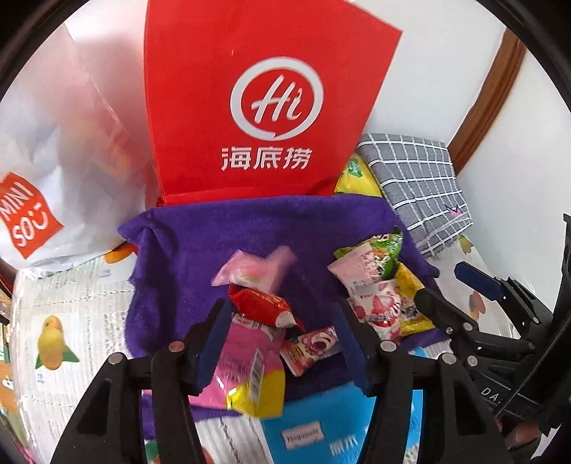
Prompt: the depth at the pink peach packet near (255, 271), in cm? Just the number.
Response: 20.5

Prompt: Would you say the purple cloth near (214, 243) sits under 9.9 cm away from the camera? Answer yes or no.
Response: No

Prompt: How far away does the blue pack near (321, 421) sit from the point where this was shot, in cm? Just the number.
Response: 11.1

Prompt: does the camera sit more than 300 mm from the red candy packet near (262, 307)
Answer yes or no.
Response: No

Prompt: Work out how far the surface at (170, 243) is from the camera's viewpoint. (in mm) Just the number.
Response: 220

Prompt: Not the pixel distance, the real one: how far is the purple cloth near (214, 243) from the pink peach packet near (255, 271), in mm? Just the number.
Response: 70

